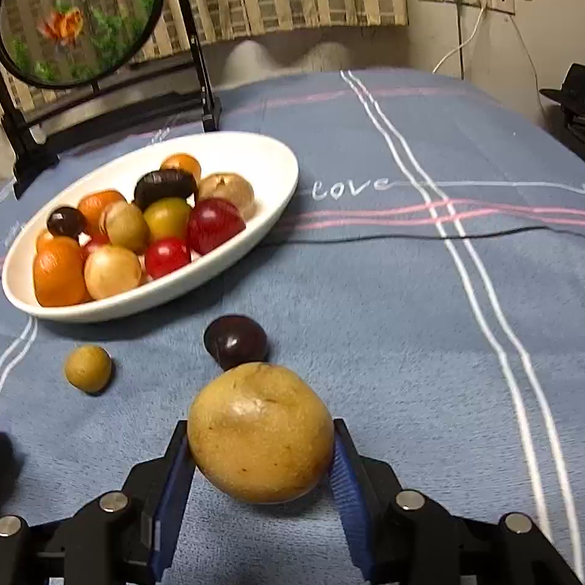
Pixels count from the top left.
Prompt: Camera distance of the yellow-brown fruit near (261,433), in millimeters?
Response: 97 mm

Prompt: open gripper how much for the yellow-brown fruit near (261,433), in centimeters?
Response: 4.0 cm

